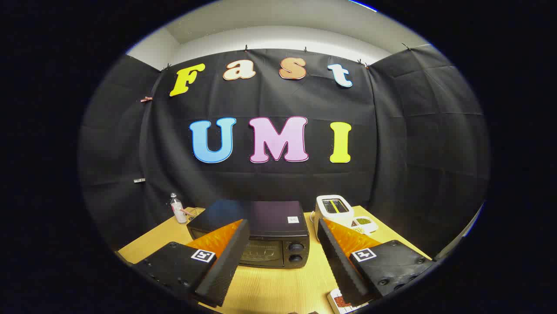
(1) Tell me which of the point at (256, 252) and the point at (270, 102) sits nearer to the lens.
Solution: point at (256, 252)
(2) The point at (293, 173) is how far from the camera? Use meters. Number only.
Solution: 0.865
(3) How far into the scene is the point at (320, 250), counting from the camera? Use meters. Number only.
Solution: 0.401
